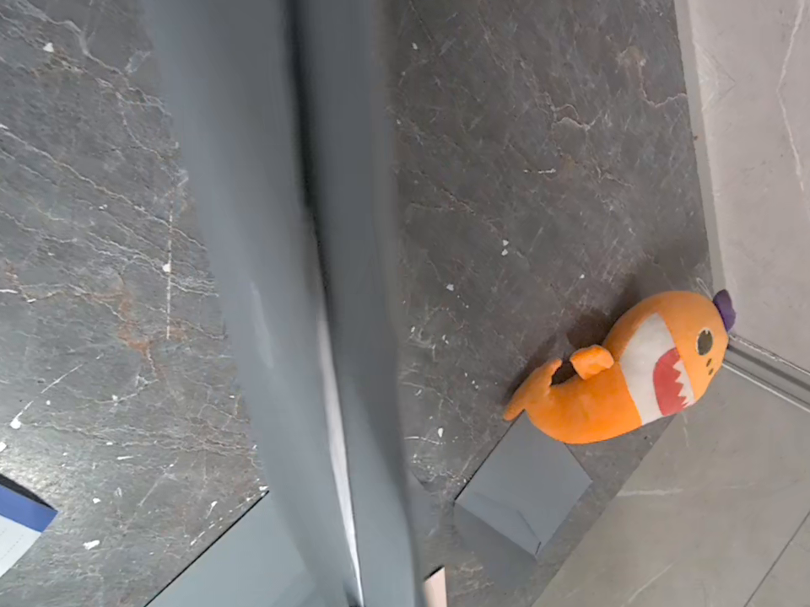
depth of the small plush toy: 51 cm
real length of the small plush toy: 22 cm
